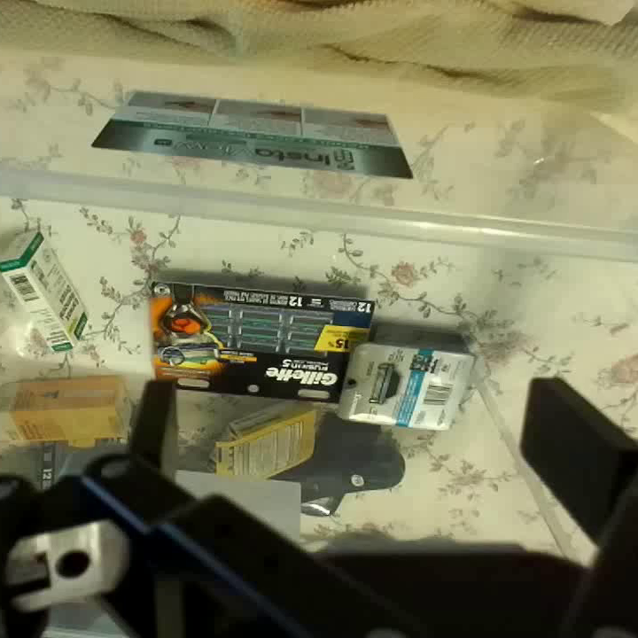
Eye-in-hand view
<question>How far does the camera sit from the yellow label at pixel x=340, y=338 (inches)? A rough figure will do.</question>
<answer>23 in</answer>
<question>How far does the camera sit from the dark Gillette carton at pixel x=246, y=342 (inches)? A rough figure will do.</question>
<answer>23 in</answer>
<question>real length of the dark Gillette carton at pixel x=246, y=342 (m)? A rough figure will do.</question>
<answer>0.18 m</answer>
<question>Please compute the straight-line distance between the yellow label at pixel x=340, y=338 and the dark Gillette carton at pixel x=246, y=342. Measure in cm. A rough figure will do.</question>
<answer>8 cm</answer>
